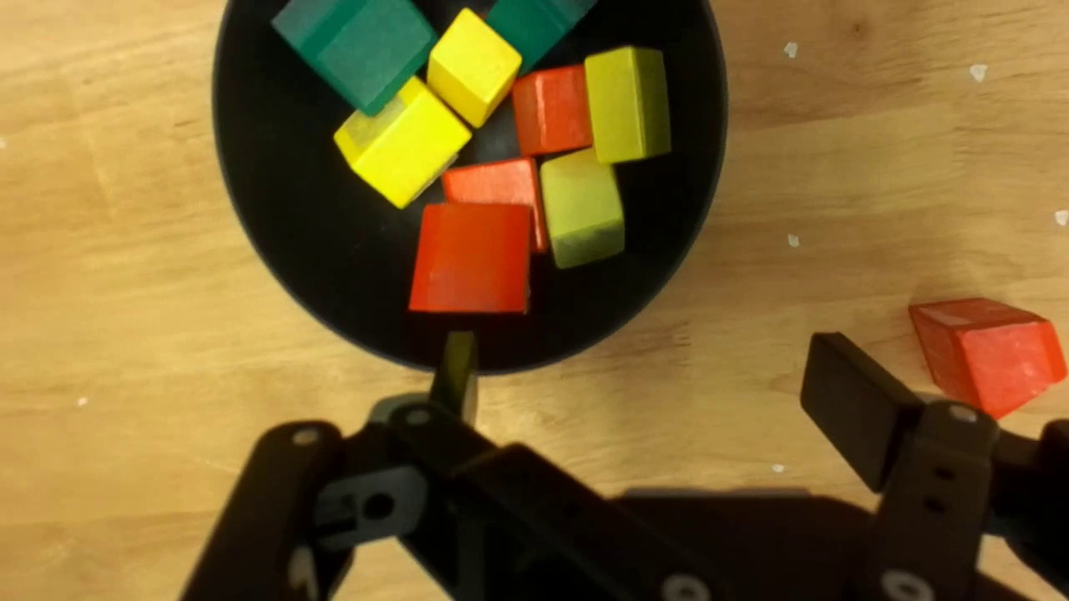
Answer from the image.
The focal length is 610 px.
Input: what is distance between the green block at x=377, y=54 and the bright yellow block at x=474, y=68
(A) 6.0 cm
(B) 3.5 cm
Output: B
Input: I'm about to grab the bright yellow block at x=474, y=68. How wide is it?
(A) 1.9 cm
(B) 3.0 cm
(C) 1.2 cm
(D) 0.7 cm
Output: B
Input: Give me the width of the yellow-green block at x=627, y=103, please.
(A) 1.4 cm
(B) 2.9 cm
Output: B
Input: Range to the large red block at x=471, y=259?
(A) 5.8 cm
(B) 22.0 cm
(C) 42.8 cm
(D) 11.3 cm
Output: B
